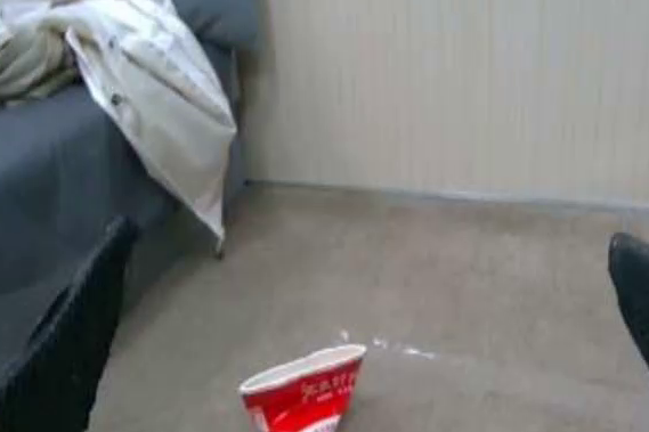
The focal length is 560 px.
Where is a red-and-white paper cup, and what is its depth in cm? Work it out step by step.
Location: (298, 400)
Edge pixels: (253, 423), (354, 387)
Apparent size = √((354 − 253)² + (423 − 387)²) = 107 px
True size ≈ 13.0 cm
Distance = focal length × true size ÷ apparent size = 560 × 13.0 ÷ 107 = 68.0 cm
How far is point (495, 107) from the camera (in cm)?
106.8
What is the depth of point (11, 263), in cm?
72.7
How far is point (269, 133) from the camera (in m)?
1.269
